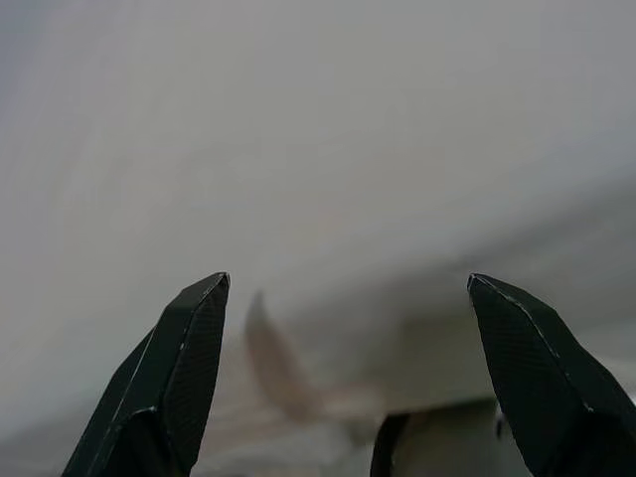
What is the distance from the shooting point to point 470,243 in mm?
108

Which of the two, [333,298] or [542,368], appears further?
[333,298]

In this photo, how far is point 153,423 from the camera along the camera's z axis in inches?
2.56

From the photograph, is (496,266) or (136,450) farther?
(496,266)

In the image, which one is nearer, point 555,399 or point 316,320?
point 555,399

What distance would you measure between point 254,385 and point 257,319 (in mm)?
27

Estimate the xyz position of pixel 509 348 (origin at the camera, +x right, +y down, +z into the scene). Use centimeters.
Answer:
(4.2, 2.5, 8.8)

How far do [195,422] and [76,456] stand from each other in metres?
0.022

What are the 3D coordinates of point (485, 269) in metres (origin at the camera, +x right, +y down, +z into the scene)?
(0.045, 0.010, 0.110)

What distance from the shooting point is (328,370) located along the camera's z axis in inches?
5.25

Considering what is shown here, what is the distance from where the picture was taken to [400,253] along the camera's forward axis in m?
0.113

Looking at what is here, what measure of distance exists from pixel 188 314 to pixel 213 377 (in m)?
0.019

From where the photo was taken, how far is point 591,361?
0.074m

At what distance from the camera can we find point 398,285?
0.374 feet

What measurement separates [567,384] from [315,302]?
6.9 centimetres

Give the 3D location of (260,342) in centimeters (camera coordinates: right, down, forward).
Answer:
(-1.9, 3.6, 13.3)

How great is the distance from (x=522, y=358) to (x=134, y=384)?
0.075 metres

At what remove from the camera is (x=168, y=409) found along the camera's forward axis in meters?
0.067

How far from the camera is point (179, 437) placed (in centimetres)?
7.2

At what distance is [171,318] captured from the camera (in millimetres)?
83
